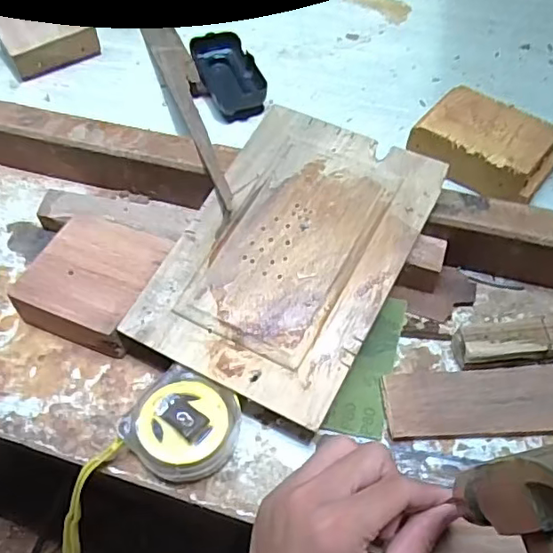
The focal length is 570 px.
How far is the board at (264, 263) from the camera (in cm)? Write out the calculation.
Endpoints: (349, 130), (218, 383)
Actual size ≈ 20.1 cm
Apparent size = √((349 − 218)² + (383 − 130)²) = 285 px
Distance = focal length × actual size / apparent size = 570 × 20.1 / 285 = 40.2 cm
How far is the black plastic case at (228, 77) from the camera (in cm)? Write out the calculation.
Endpoints: (216, 32), (245, 120)
Actual size ≈ 9.3 cm
Apparent size = √((245 − 216)² + (120 − 32)²) = 93 px
Distance = focal length × actual size / apparent size = 570 × 9.3 / 93 = 57.0 cm
